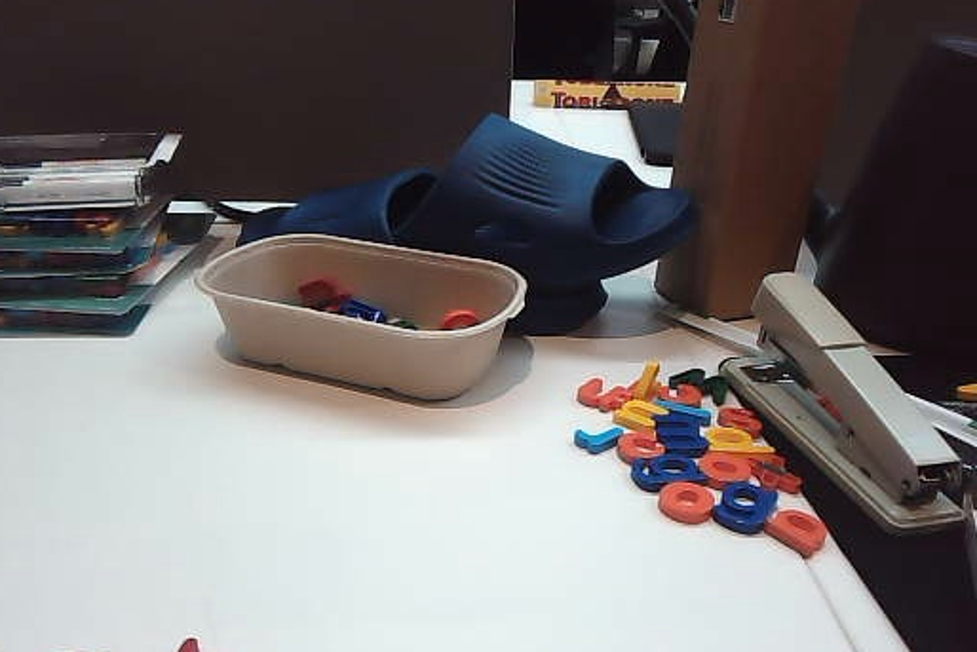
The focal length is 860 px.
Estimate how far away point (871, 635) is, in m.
0.323
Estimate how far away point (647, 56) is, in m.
3.106
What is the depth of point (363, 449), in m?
0.429
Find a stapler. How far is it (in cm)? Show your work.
Location: (816, 383)
Opposite edges: (759, 322), (947, 526)
Apparent span = sqrt((947 - 759)^2 + (526 - 322)^2) = 277 px
True span: about 14.3 cm
Distance from the camera = focal length * true span / apparent span = 860 * 14.3 / 277 = 44.4 cm
